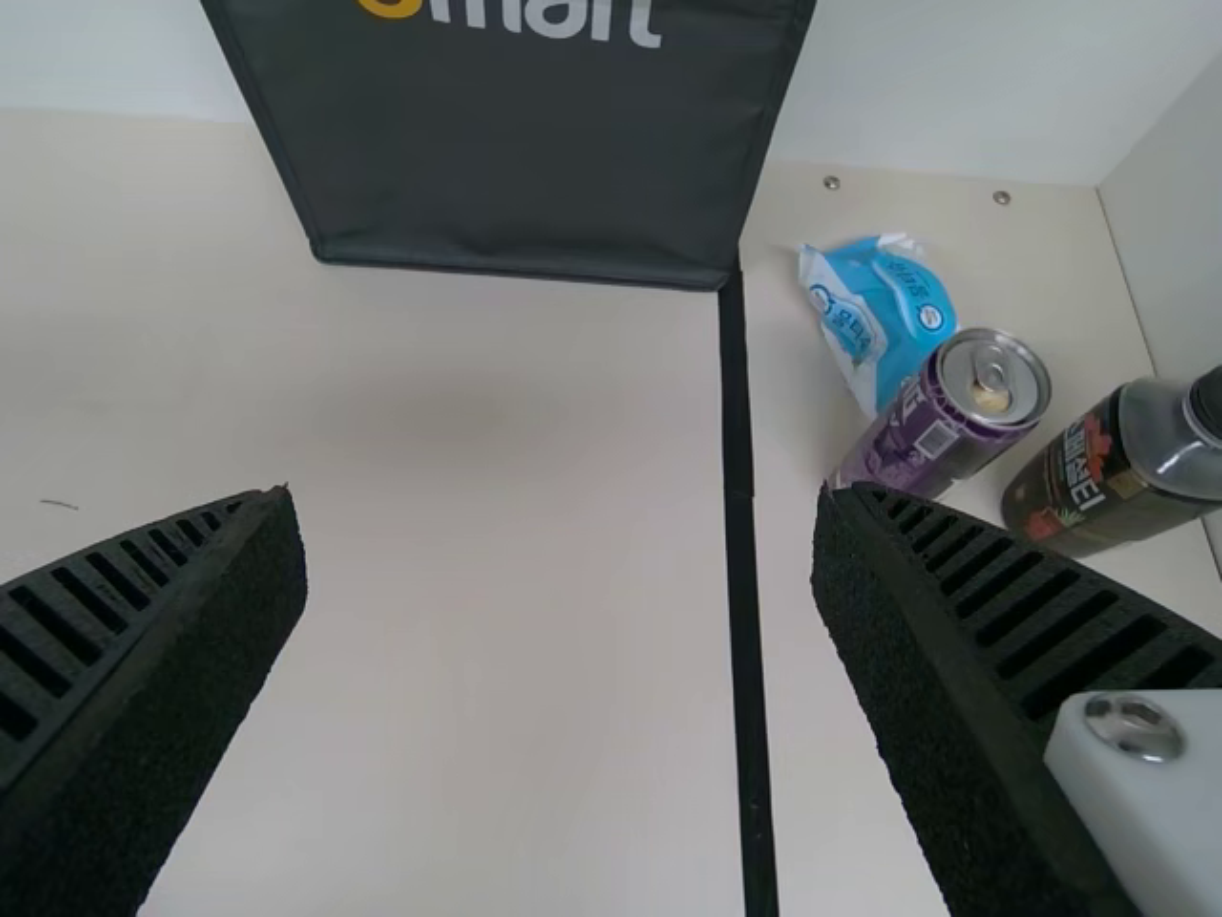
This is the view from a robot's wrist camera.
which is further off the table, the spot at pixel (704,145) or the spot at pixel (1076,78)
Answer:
spot at pixel (704,145)
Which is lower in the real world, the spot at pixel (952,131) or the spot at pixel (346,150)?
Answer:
spot at pixel (952,131)
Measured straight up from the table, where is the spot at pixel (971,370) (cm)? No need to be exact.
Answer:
15
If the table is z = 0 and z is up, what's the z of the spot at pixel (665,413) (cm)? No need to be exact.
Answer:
0
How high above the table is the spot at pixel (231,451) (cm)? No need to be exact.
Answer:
0
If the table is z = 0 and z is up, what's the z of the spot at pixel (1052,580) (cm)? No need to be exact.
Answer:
36
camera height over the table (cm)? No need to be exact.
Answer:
43
